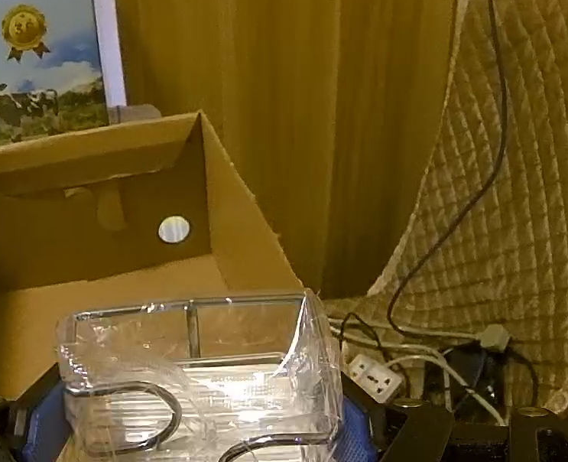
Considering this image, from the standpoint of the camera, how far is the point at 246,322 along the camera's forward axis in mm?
137

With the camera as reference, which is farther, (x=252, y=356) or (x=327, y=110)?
(x=327, y=110)

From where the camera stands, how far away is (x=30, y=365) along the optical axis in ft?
1.210

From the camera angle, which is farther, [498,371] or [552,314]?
[498,371]

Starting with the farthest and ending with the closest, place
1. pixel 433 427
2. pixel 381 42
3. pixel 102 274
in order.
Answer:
pixel 381 42 → pixel 102 274 → pixel 433 427

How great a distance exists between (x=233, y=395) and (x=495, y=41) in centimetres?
66.8

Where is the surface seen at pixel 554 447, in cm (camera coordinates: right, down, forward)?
(4.4, 3.3, 7.9)

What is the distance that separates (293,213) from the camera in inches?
36.20

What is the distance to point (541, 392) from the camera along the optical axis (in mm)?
619

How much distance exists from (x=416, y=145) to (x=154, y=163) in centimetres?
62.0

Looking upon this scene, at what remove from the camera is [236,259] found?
1.255ft

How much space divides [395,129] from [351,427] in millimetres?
838

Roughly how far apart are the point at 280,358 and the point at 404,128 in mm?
825

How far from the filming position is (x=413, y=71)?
85.1 centimetres

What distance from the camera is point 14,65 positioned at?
0.513 meters

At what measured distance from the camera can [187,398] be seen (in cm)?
11.8

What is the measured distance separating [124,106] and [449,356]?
1.804 feet

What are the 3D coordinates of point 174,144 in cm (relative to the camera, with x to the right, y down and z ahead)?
(-7.8, -6.3, 40.3)

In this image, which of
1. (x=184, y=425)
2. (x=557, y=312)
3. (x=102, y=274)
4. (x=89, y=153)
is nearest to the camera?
(x=184, y=425)

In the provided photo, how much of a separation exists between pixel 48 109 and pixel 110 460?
0.521 m

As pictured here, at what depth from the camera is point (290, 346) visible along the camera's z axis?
5.18 inches

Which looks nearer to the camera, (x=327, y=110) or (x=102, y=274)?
(x=102, y=274)

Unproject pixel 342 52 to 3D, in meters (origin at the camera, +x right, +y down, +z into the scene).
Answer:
(0.088, -0.253, 0.791)
